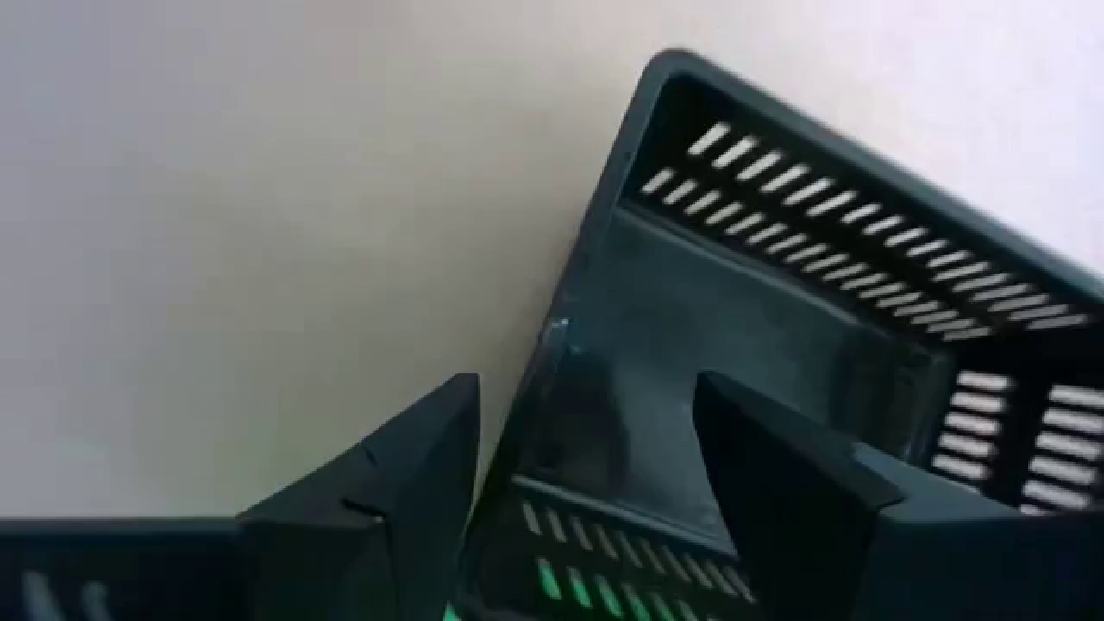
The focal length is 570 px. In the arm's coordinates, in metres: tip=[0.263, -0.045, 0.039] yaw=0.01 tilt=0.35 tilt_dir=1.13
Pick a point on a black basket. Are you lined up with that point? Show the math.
Black basket: at (828, 363)
Spot straight below the gripper: (560, 370)
Error right in the picture ≈ 0.088 m
Error up in the picture ≈ -0.001 m
Picture right, in the arm's axes = (cos(yaw), sin(yaw)) = (cos(0.01), sin(0.01)) = (1.000, 0.010)
Picture up, in the arm's axes = (-sin(yaw), cos(yaw)) = (-0.010, 1.000)
Move = error right * picture right + error up * picture up = 0.088 * (1.000, 0.010) + (-0.001) * (-0.010, 1.000) = (0.088, 0.000) m
Target = tip + move = (0.263, -0.045) + (0.088, 0.000) = (0.351, -0.045) m
Length of the move = sqrt(0.088^2 + 0.000^2) = 0.088 m
Lined up (within 0.02 m)? 0.088 >= 0.02, so no
